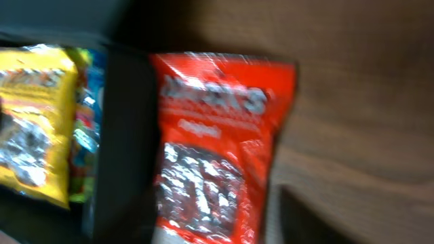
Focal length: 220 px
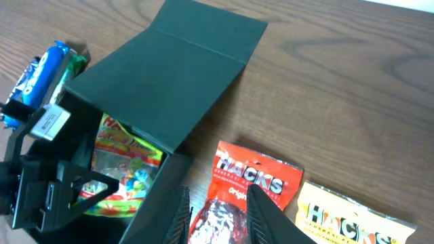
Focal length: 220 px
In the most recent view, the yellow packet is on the right.
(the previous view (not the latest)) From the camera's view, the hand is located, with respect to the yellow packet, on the right.
